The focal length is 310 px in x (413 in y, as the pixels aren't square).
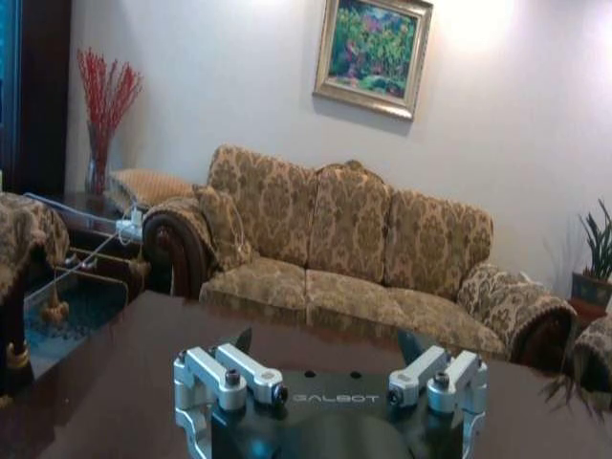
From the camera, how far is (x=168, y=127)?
236.9 centimetres

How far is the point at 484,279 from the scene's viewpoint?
2.040 metres

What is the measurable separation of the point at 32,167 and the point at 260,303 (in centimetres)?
184.2

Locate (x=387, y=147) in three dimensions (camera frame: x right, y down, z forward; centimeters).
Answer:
(60.6, -49.9, 245.1)

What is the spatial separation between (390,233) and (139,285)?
158.9 cm

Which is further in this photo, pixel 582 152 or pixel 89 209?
pixel 582 152

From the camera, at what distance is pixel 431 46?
2.383 m

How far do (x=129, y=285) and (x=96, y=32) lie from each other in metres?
1.600

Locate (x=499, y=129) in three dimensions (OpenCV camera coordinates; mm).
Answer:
(1503, -612, 2463)

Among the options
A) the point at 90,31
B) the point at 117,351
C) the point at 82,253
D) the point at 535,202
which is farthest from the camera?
the point at 535,202

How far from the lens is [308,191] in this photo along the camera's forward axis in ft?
7.192

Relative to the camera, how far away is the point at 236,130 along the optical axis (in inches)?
94.22

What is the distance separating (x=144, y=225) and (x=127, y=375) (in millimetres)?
961

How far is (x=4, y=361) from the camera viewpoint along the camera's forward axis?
3.425 ft

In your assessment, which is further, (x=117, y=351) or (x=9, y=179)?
(x=9, y=179)

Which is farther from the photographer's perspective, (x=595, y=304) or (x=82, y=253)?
(x=595, y=304)

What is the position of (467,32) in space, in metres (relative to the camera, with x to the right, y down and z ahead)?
(1.203, -1.149, 2.381)

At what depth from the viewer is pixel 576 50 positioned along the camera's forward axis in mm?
2419

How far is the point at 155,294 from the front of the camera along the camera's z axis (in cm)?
113.7

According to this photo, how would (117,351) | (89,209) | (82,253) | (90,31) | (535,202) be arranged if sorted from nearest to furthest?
(117,351)
(82,253)
(89,209)
(90,31)
(535,202)

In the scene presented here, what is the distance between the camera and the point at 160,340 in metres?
0.869

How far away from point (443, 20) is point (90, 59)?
255.0cm

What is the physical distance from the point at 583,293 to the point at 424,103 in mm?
1661
